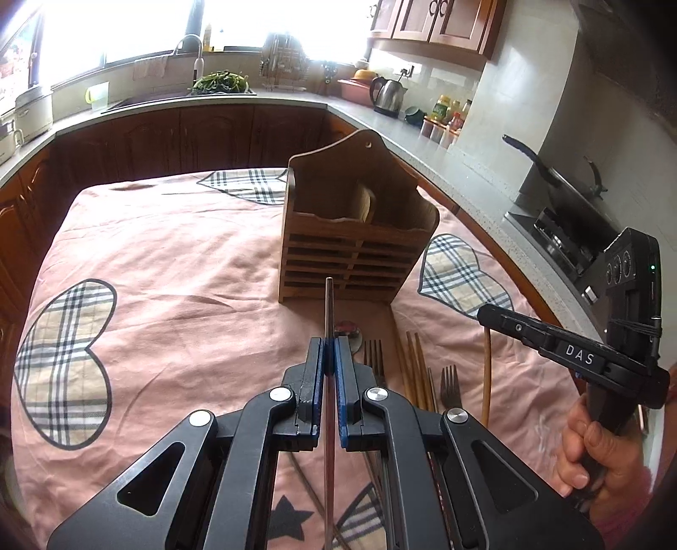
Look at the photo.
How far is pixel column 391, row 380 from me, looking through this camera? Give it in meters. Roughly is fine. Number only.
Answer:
0.25
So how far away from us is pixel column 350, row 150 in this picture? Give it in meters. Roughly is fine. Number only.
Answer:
0.24
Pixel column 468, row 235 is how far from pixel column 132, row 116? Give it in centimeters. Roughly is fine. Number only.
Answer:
136
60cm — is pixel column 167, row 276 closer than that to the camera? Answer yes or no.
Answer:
yes
